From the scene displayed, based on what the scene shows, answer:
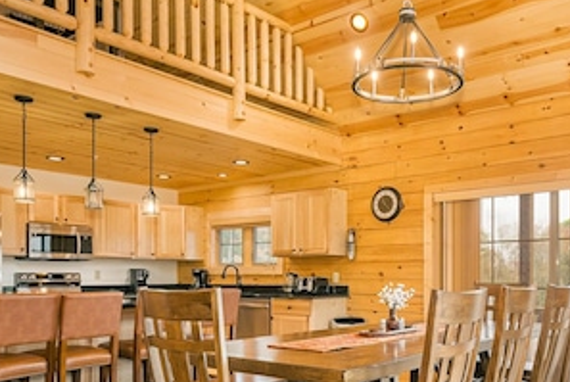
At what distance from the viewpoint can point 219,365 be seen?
1964mm

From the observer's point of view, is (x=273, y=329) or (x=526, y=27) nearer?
(x=526, y=27)

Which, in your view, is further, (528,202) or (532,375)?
(528,202)

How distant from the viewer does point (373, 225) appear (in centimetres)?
590

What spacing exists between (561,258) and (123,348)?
3767 millimetres

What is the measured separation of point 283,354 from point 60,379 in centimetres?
188

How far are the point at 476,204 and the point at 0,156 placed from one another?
196 inches

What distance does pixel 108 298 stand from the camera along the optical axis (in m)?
3.79

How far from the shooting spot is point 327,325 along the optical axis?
5868mm

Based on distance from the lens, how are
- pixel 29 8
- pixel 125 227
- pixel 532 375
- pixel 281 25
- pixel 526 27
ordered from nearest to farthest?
pixel 532 375
pixel 29 8
pixel 526 27
pixel 281 25
pixel 125 227

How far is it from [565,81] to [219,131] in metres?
2.90

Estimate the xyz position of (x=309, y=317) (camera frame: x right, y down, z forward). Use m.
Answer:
(0.27, 1.32, 5.68)

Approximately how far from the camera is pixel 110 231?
712cm

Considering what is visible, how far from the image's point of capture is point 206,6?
5175 mm

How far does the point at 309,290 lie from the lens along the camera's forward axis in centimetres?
610

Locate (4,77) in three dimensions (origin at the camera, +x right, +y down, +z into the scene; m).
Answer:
(-1.71, -0.67, 3.80)

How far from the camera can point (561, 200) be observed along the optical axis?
4.86 metres

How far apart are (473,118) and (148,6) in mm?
2950

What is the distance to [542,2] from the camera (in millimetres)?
4307

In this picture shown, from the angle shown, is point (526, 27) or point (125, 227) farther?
point (125, 227)

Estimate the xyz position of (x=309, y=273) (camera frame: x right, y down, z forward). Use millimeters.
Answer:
(305, 969, 6421)

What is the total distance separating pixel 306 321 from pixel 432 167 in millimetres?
2011

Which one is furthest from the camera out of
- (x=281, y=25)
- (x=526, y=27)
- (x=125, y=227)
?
(x=125, y=227)
